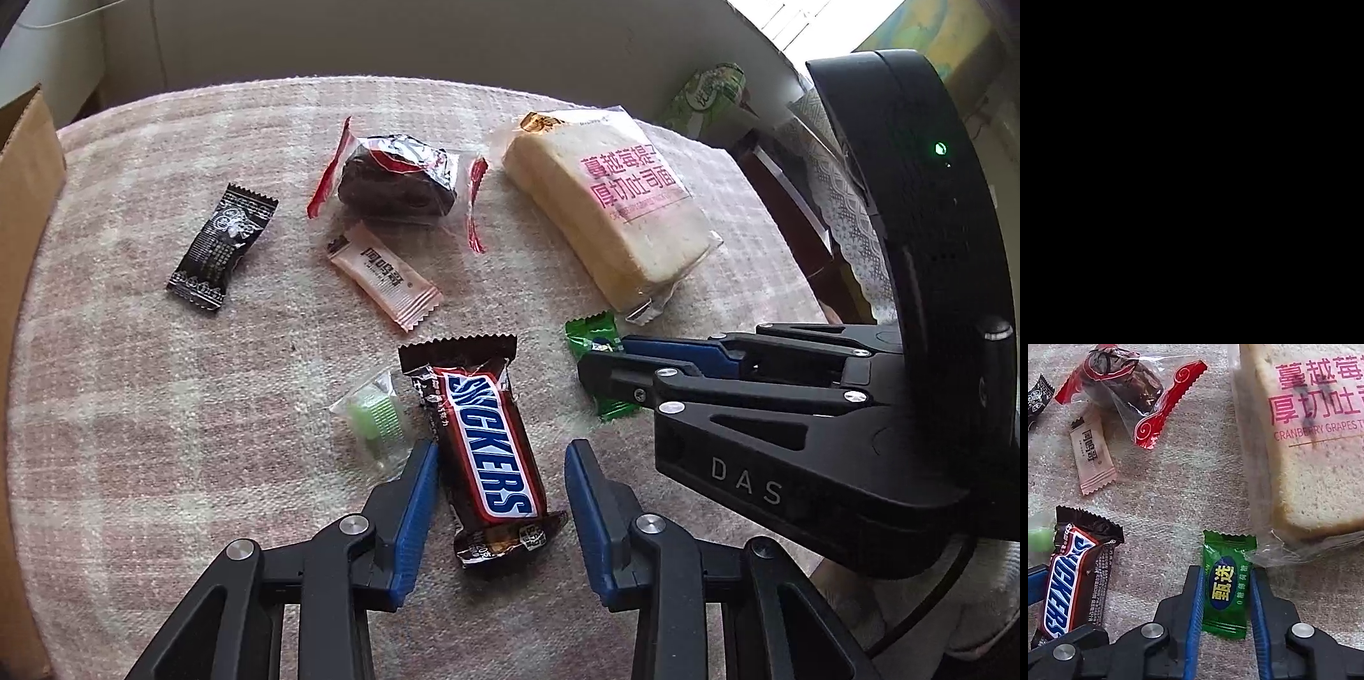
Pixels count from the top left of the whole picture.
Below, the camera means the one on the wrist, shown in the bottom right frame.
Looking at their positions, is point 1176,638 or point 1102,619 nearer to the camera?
point 1176,638

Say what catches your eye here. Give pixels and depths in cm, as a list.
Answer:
- green candy (1227,586): 11.8 cm

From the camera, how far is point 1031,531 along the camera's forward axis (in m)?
0.146

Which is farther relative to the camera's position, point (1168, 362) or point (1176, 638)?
point (1168, 362)

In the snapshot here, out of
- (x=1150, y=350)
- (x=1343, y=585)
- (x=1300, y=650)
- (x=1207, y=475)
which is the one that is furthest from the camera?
(x=1150, y=350)

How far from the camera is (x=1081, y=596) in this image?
11.7 centimetres

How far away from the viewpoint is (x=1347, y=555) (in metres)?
0.119

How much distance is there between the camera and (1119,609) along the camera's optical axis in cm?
13.0

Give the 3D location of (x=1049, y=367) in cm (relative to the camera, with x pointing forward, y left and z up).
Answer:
(17.9, 11.4, 10.8)

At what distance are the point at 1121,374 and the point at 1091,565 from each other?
89mm

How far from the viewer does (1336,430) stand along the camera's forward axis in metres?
0.098

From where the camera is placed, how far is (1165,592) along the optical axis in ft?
0.424

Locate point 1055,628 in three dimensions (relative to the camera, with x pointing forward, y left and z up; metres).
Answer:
(0.114, 0.065, -0.053)

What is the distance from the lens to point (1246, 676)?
0.112 meters

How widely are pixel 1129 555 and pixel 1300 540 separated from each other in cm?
8.0

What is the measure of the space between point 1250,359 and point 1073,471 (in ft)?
0.363

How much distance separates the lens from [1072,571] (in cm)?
11.8

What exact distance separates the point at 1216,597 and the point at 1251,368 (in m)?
0.103
